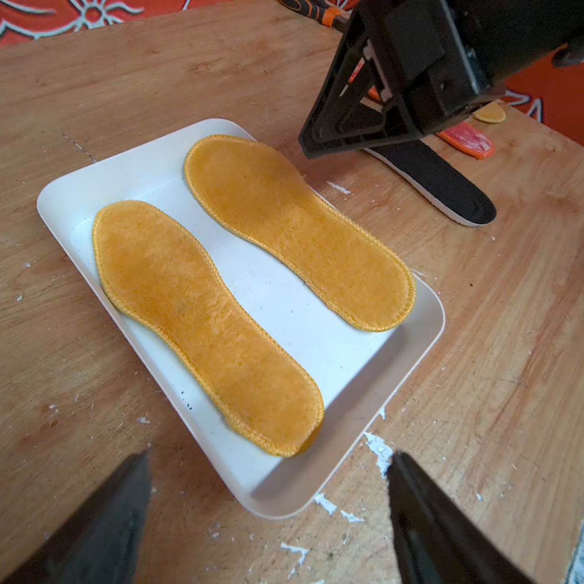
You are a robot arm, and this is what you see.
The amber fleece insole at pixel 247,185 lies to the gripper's left.
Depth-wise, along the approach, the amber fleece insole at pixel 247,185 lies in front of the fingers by 24.1 cm.
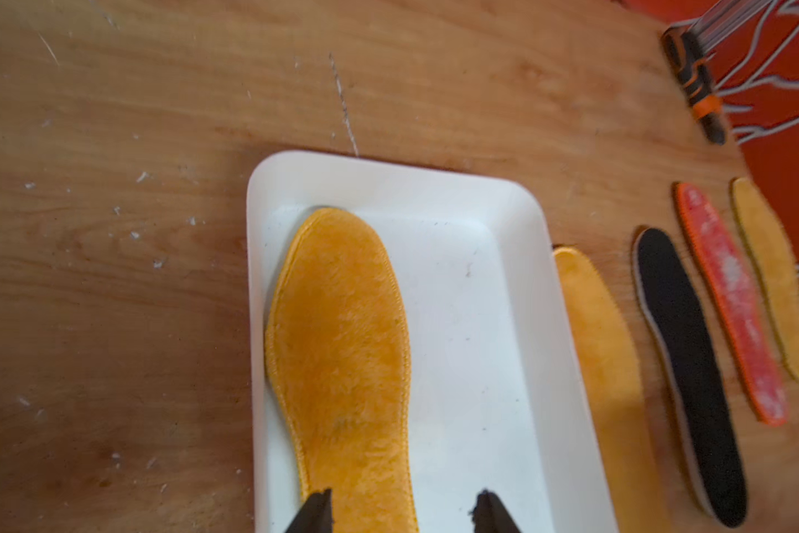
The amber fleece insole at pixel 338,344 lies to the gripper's left.
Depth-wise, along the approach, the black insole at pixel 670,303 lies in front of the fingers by 24.2 cm.
